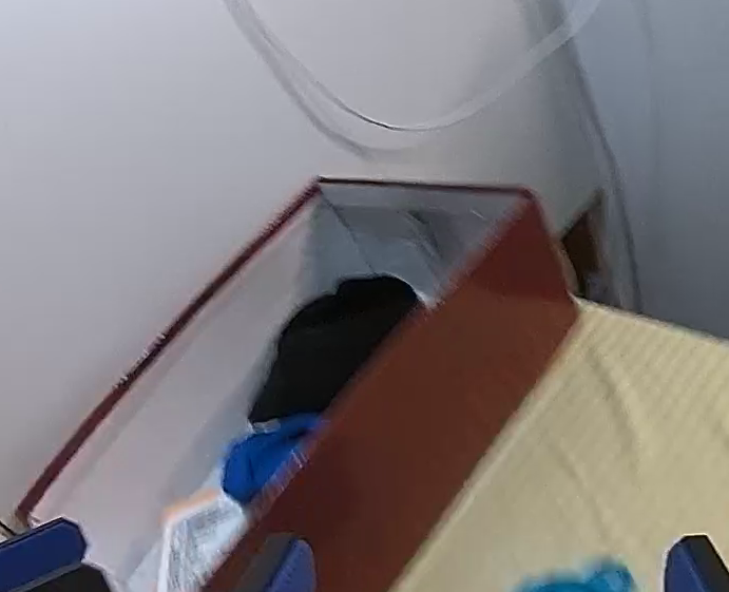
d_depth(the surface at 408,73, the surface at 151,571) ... 99 mm
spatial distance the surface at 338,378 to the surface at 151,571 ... 183 mm
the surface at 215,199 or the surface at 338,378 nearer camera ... The surface at 338,378
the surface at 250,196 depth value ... 428 mm
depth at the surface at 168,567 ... 320 mm
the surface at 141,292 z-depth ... 394 mm
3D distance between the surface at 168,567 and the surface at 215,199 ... 224 mm
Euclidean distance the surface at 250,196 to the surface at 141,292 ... 95 mm
